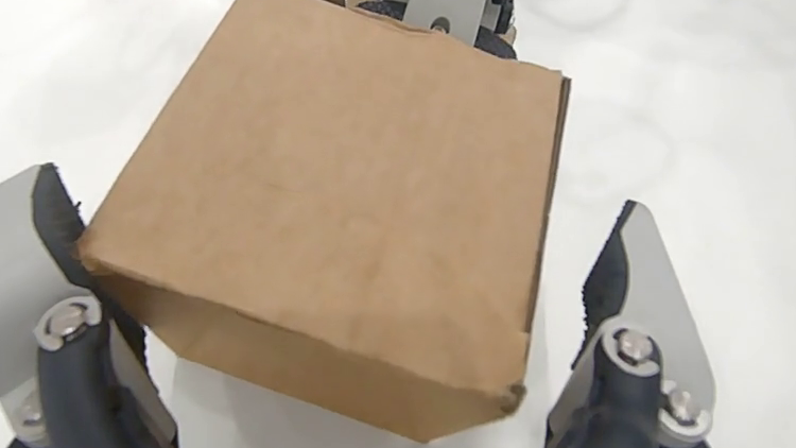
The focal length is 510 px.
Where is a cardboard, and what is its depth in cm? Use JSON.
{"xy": [327, 223], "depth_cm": 10.0}
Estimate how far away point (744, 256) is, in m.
0.192
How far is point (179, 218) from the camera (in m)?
0.096
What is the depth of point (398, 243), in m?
0.099
